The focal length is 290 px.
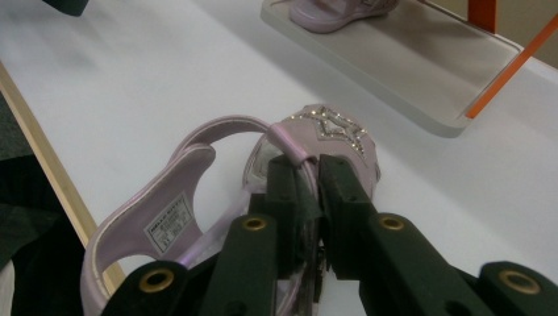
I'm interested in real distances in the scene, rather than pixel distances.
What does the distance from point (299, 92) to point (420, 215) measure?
0.130 m

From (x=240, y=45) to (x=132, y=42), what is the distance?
0.304ft

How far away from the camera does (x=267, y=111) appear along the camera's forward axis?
0.715ft

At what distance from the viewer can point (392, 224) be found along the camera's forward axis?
0.228ft

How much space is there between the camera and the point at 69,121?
0.180m

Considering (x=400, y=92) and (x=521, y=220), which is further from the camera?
(x=400, y=92)

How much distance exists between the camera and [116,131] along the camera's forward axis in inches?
7.14

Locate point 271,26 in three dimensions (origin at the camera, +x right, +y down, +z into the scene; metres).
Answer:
(-0.007, -0.139, 0.302)

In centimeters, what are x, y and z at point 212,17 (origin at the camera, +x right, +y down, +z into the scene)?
(-6.8, -14.4, 29.3)

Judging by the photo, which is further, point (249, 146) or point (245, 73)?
point (245, 73)

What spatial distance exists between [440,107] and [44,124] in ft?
0.964

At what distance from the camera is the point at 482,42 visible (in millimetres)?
360

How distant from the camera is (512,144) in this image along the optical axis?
24.6 cm

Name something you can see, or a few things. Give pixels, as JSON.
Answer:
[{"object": "star", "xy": [342, 132]}]

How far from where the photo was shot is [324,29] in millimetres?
290

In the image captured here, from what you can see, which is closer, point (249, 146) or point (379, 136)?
point (249, 146)

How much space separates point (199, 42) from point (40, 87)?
0.126m

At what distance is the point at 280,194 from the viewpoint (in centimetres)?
7.7
